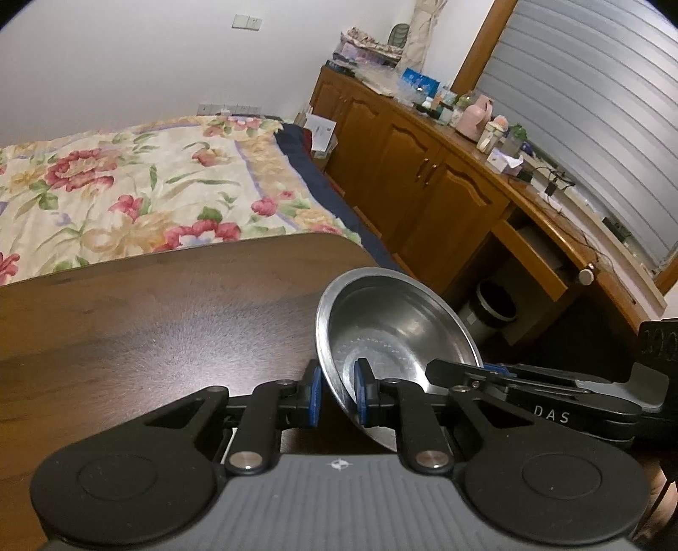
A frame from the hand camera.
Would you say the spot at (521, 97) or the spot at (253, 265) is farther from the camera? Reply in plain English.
From the camera's viewpoint, the farther of the spot at (521, 97) and the spot at (253, 265) is the spot at (521, 97).
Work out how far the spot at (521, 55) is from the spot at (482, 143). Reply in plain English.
Taking depth into account, the spot at (521, 55) and the spot at (482, 143) are 0.70 m apart.
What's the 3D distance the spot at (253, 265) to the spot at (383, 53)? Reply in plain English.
distance from the spot at (253, 265) to the spot at (383, 53) is roughly 1.93 m
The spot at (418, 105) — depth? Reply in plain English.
The spot at (418, 105) lies at roughly 1.38 m from the camera.
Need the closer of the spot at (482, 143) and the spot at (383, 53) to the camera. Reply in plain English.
For the spot at (482, 143) versus the spot at (383, 53), closer to the camera is the spot at (482, 143).
